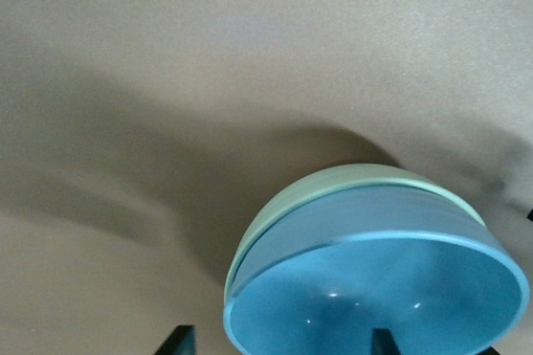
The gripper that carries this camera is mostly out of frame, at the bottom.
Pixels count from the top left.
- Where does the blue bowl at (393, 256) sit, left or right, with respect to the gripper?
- Right.
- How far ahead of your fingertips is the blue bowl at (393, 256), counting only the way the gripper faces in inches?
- 3 inches.
